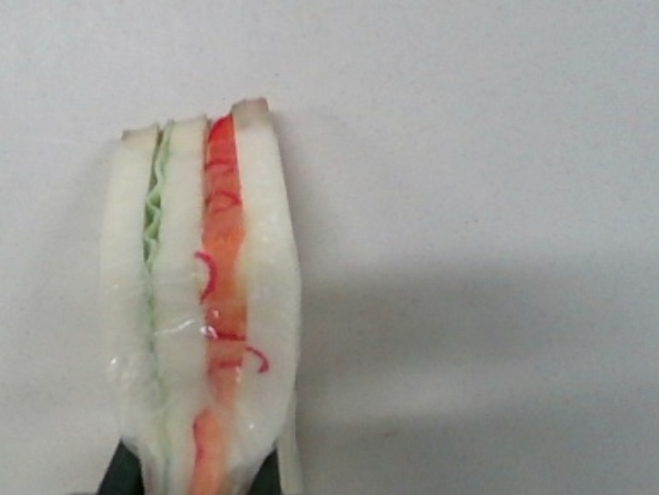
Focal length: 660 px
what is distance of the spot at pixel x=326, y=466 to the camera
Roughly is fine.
22 centimeters
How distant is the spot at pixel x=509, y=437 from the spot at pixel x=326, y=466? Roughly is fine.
6 centimeters
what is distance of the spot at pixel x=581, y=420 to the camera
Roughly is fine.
23 centimeters
